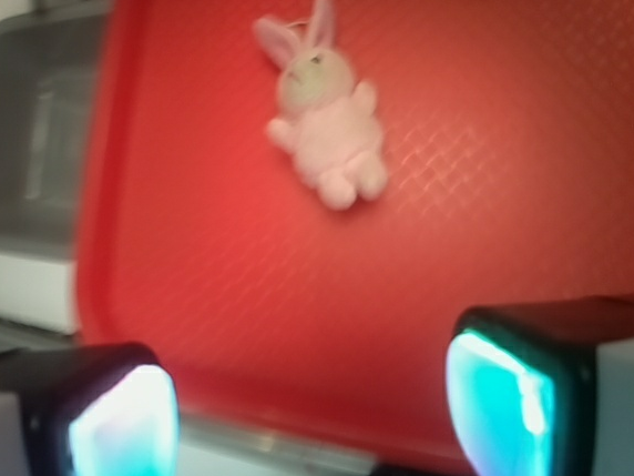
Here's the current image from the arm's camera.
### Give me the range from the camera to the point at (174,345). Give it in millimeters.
198 mm

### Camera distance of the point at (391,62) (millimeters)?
178 mm

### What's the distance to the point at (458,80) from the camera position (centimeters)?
17.2 cm

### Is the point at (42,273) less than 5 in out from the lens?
no

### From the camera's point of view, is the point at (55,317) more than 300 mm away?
no

